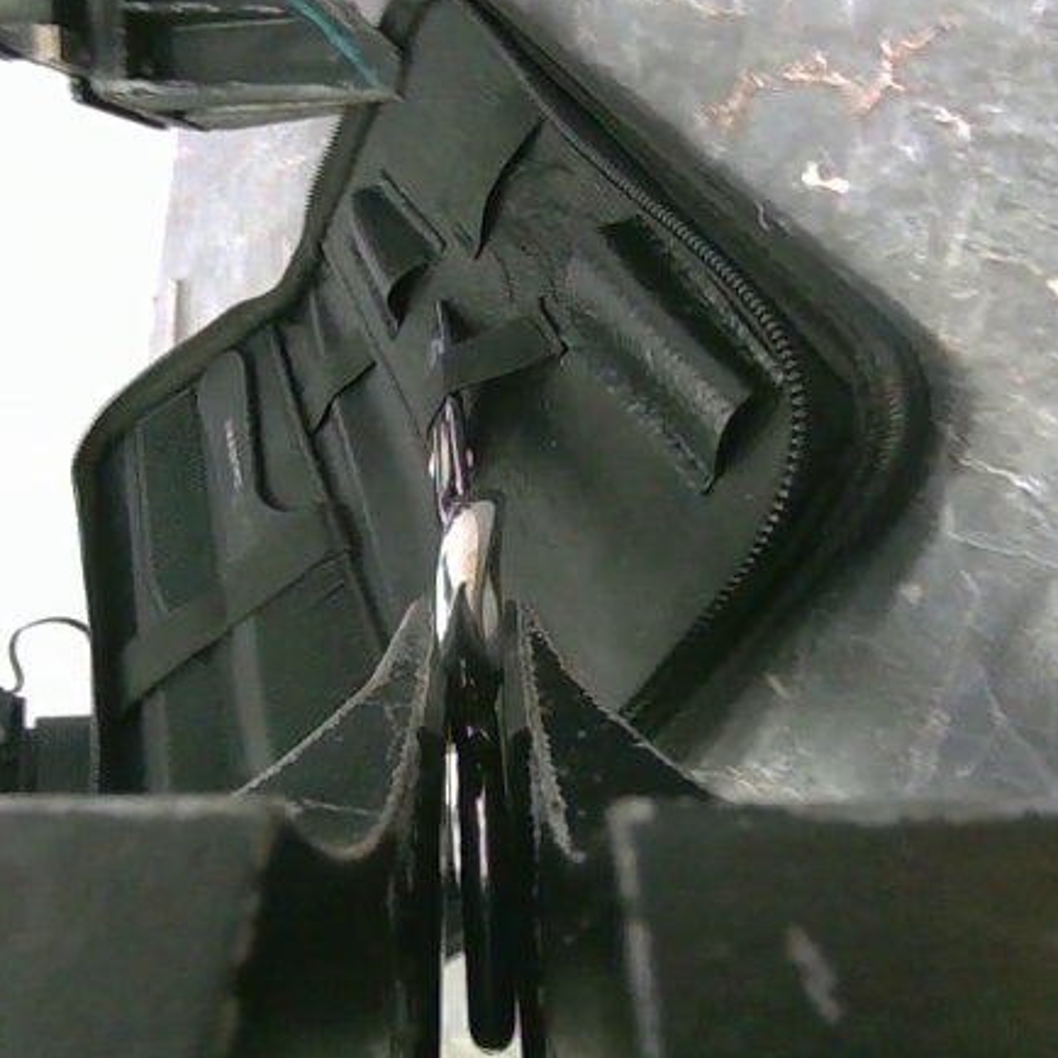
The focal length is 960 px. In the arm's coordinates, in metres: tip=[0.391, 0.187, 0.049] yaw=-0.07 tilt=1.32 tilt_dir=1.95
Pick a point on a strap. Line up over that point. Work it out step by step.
Strap: at (344, 364)
Spot straight below the gripper: (634, 632)
Offset right in the image: about -0.144 m
Offset up in the image: about 0.091 m
Image right, in the arm's axes = (cos(yaw), sin(yaw)) = (cos(-0.07), sin(-0.07)) = (0.998, -0.070)
Image up, in the arm's axes = (-sin(yaw), cos(yaw)) = (0.070, 0.998)
Move = offset right * image right + offset up * image up = -0.144 * (0.998, -0.070) + 0.091 * (0.070, 0.998) = (-0.137, 0.101) m
New position = tip + move = (0.391, 0.187) + (-0.137, 0.101) = (0.254, 0.288) m
Length of the move = sqrt((-0.137)^2 + 0.101^2) = 0.170 m
Lined up already (within 0.02 m)? 0.170 >= 0.02, so no
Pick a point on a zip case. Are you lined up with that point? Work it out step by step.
Zip case: at (698, 405)
Spot straight below the gripper: (634, 632)
Offset right in the image: about 0.021 m
Offset up in the image: about 0.035 m
Image right, in the arm's axes = (cos(yaw), sin(yaw)) = (cos(-0.07), sin(-0.07)) = (0.998, -0.070)
Image up, in the arm's axes = (-sin(yaw), cos(yaw)) = (0.070, 0.998)
Move = offset right * image right + offset up * image up = 0.021 * (0.998, -0.070) + 0.035 * (0.070, 0.998) = (0.023, 0.033) m
New position = tip + move = (0.391, 0.187) + (0.023, 0.033) = (0.414, 0.220) m
Length of the move = sqrt(0.023^2 + 0.033^2) = 0.040 m
Lined up (within 0.02 m)? 0.040 >= 0.02, so no
